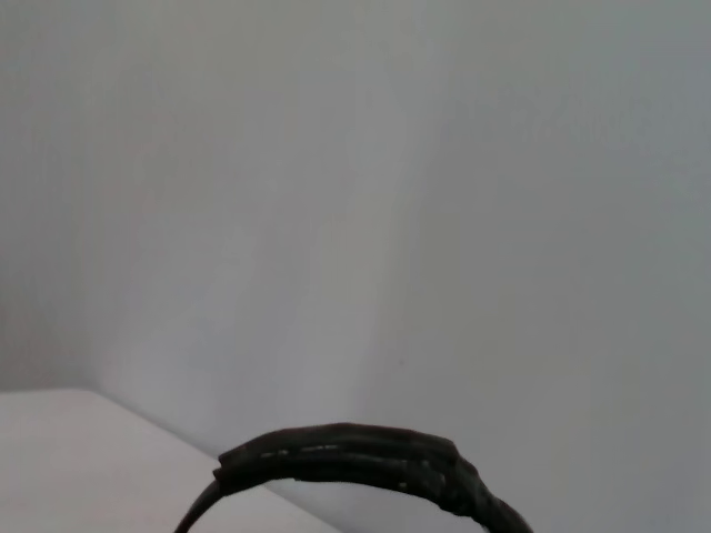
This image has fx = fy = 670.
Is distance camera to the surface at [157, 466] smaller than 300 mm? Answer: no
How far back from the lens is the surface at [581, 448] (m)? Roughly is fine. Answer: 0.47 m
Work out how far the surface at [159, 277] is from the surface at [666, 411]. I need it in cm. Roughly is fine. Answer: 54 cm
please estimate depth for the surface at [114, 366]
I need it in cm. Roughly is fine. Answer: 81 cm
